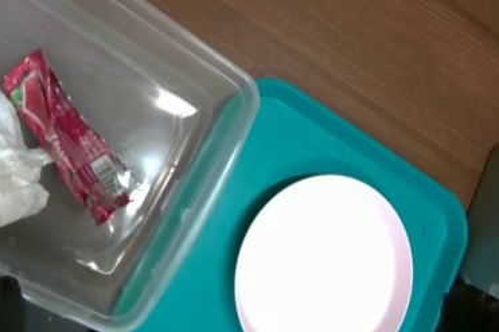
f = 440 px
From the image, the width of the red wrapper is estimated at 3.4 cm.
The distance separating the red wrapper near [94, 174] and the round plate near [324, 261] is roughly 22.9 cm.
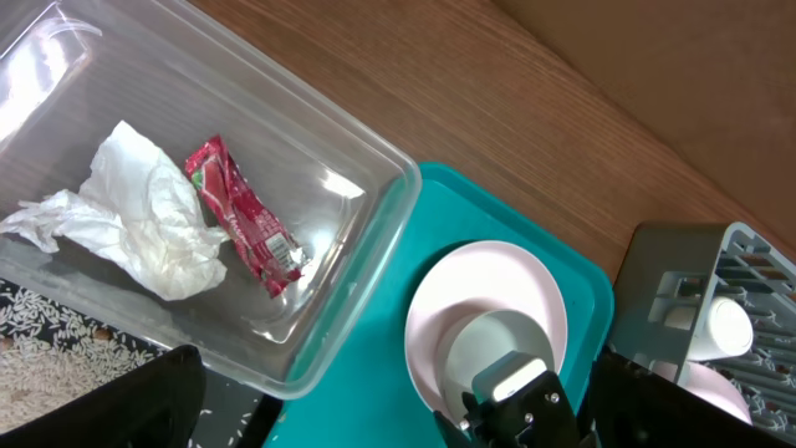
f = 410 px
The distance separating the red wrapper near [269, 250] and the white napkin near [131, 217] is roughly 9.8 cm.
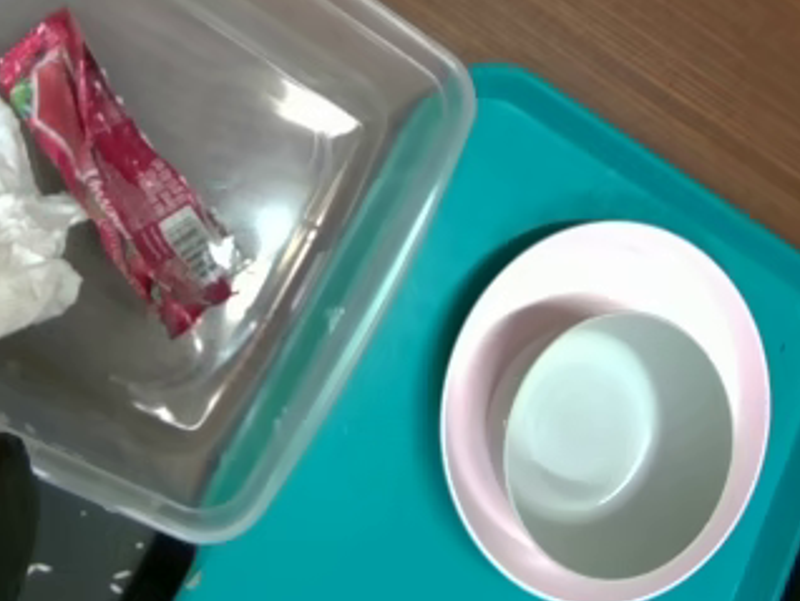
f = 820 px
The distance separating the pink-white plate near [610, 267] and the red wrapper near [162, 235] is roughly 21.9 cm.
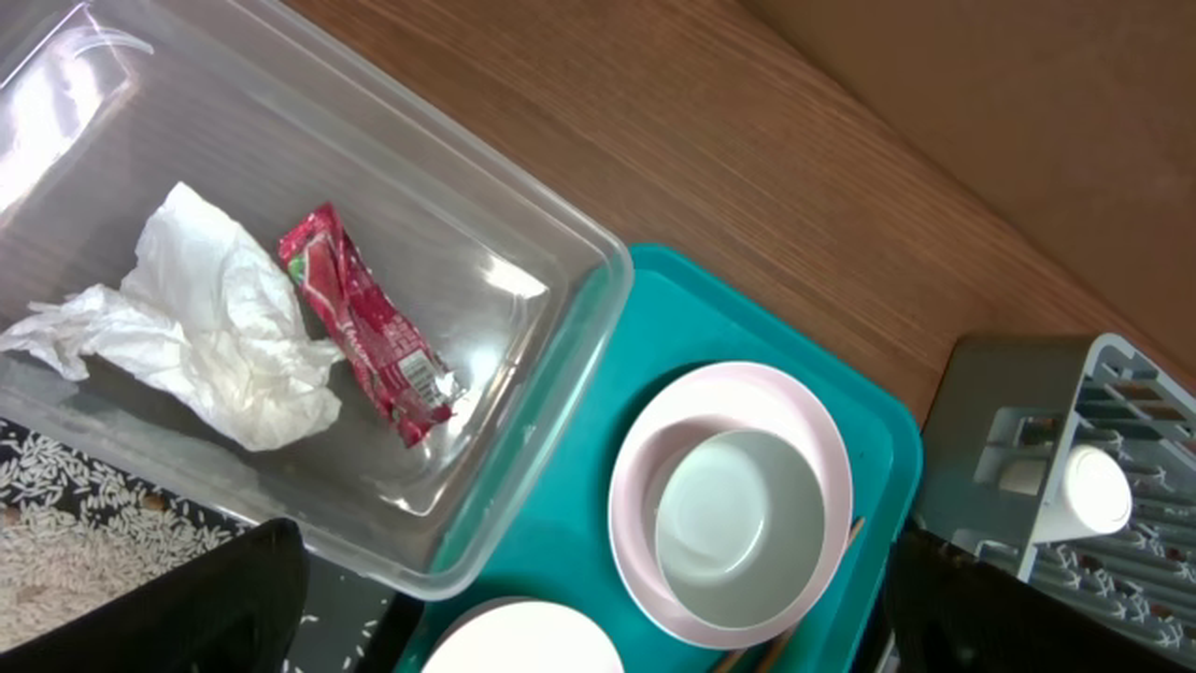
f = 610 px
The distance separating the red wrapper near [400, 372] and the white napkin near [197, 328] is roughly 9.8 cm.
